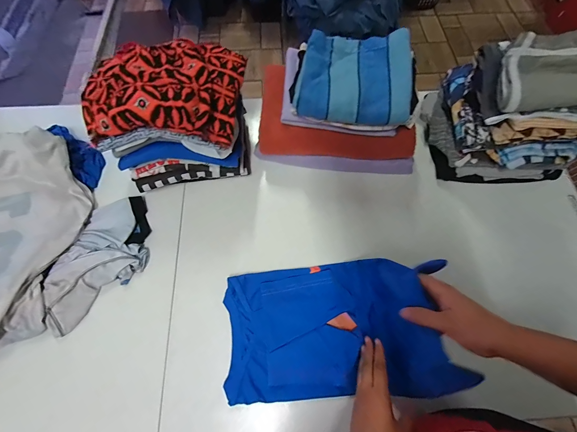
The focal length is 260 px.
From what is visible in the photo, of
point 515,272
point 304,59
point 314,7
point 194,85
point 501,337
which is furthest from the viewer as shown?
point 314,7

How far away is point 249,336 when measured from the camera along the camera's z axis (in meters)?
0.477

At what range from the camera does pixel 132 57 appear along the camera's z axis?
0.445m

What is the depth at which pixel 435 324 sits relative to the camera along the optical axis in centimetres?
32.0

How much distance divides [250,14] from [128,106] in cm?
197.1

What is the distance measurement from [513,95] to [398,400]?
0.524 m

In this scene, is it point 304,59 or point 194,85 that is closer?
point 194,85

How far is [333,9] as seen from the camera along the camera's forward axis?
1.287m

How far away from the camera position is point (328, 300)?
500 mm

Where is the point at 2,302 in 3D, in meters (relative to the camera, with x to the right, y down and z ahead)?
(-0.521, 0.158, 0.467)

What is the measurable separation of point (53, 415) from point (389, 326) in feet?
1.948

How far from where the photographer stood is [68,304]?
0.479 meters

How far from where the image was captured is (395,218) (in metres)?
0.576

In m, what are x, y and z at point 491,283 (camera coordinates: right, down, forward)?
(0.422, 0.140, 0.532)

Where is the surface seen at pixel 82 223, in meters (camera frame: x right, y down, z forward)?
(-0.442, 0.017, 0.548)

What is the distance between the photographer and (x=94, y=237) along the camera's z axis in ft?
1.741

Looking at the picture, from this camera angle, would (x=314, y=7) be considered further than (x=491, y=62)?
Yes

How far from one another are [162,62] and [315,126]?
300mm

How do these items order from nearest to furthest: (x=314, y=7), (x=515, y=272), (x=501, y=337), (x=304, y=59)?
1. (x=501, y=337)
2. (x=304, y=59)
3. (x=515, y=272)
4. (x=314, y=7)

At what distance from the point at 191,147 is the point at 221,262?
0.235 metres

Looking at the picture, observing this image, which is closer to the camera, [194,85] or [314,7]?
[194,85]

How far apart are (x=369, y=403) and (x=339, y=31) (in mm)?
1617

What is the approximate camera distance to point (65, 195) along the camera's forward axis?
1.913 feet
